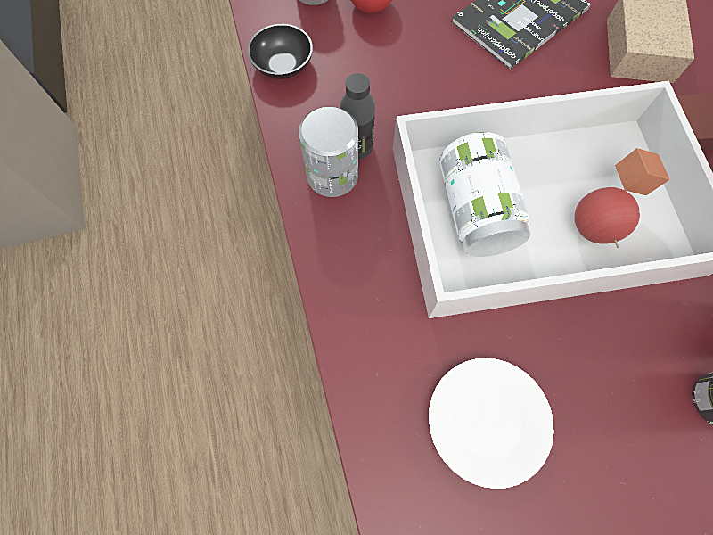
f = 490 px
the can located at (330,150) camera depth: 586 millimeters
measured depth of the bowl located at (280,51): 776 millimeters
range to the point at (71,291): 1623 millimeters
the bottle located at (361,111) observed depth: 616 millimeters
measured depth of the plate located at (491,423): 577 millimeters
the point at (536,113) depth: 673 millimeters
